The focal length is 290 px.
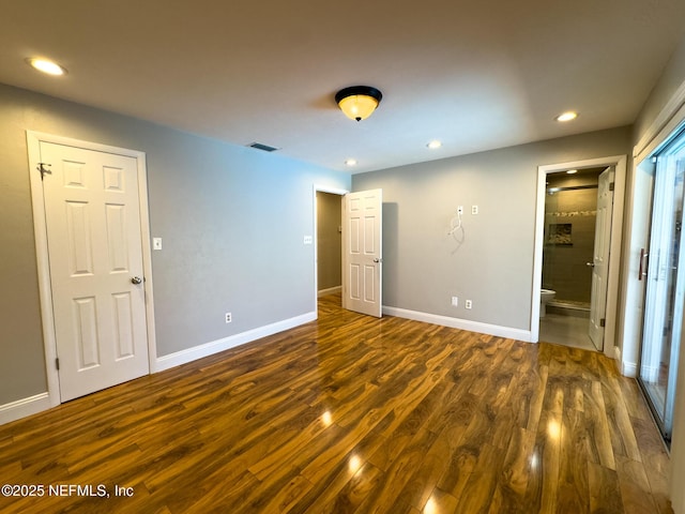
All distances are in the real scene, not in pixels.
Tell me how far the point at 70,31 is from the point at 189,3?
0.73m

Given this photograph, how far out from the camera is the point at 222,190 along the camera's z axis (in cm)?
325

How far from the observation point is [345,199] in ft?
16.1

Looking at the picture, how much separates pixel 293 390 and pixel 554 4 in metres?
2.93

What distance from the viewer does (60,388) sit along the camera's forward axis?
7.50 ft

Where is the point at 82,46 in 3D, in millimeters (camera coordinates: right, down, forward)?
(-1448, -1174, 1613)

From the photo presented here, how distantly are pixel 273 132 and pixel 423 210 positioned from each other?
2.41m

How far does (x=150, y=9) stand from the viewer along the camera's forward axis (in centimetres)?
136

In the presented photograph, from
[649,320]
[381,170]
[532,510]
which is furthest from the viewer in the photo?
[381,170]

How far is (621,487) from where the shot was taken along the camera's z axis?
149cm

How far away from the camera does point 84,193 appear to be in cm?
234

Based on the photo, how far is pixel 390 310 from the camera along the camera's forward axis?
4.75 m

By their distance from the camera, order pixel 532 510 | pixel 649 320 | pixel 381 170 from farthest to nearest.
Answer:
pixel 381 170, pixel 649 320, pixel 532 510

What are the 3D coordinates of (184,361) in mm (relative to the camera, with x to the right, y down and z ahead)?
(-1637, 1082, 2998)

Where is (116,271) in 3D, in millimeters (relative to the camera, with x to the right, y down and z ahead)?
(-1991, 127, 2543)

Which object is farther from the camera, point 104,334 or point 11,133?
point 104,334

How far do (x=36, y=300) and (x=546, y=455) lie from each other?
362cm

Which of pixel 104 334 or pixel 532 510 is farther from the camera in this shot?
pixel 104 334

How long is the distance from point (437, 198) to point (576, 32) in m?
2.65

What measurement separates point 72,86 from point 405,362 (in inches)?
140

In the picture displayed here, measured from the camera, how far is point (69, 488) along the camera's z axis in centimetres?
152

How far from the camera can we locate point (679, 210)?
210 centimetres
